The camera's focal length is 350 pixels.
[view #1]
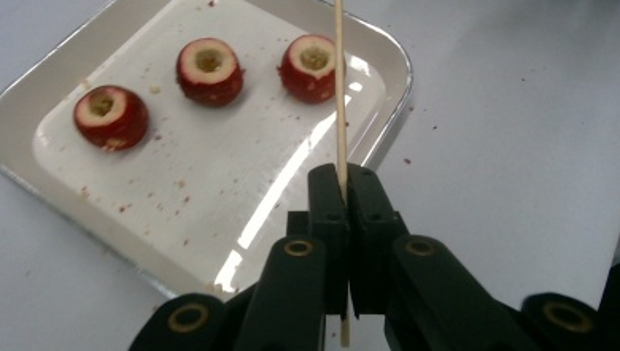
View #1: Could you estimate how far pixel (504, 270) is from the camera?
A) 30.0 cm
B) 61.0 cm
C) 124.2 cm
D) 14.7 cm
D) 14.7 cm
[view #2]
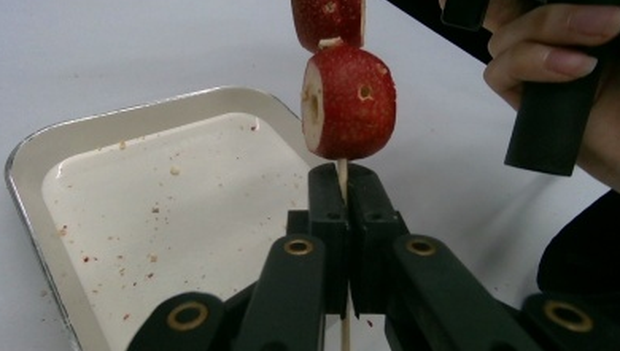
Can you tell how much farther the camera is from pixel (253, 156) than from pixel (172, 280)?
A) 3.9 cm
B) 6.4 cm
B) 6.4 cm
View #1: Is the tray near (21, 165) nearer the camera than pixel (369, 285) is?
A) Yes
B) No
B) No
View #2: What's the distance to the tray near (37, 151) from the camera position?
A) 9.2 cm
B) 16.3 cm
B) 16.3 cm
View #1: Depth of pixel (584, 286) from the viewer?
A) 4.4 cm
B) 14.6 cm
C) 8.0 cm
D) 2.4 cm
B) 14.6 cm
